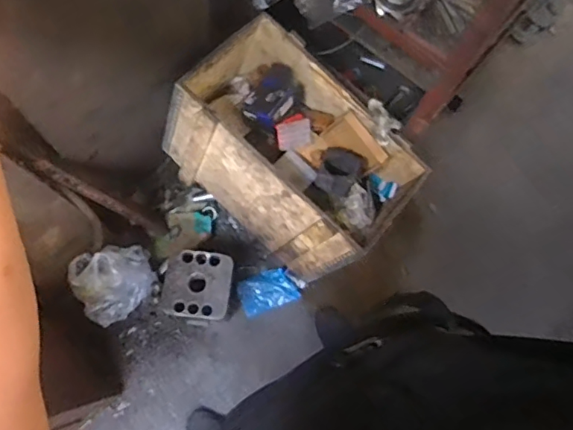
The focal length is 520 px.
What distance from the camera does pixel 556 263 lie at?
1450 mm

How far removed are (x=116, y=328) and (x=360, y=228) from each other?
2.289 ft

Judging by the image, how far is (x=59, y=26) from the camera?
0.749m

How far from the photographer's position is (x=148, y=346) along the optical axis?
1.362 meters

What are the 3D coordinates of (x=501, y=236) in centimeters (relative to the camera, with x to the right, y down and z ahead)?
(61.5, 6.2, 148.9)

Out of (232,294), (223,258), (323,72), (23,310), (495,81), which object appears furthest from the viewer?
(495,81)

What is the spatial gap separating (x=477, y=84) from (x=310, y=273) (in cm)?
75.5

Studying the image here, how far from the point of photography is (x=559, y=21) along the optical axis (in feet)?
4.961

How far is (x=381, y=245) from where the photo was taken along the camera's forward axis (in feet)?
4.778

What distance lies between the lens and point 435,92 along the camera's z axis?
98.5 centimetres

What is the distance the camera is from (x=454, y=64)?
90.1cm

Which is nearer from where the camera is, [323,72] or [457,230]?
[323,72]

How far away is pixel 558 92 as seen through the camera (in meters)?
1.592

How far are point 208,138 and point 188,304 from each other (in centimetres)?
41.6

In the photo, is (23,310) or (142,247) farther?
(142,247)

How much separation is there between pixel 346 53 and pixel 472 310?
2.683 ft

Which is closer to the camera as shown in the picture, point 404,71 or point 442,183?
point 404,71

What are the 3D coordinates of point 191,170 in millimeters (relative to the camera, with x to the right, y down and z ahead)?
(-244, -114, 1314)

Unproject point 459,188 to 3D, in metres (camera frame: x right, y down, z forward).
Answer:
(0.499, -0.077, 1.495)

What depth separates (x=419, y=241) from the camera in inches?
58.46

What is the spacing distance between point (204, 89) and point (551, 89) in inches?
43.42

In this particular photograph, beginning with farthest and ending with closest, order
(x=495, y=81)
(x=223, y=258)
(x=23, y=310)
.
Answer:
(x=495, y=81), (x=223, y=258), (x=23, y=310)

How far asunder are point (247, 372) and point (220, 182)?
1.653 feet
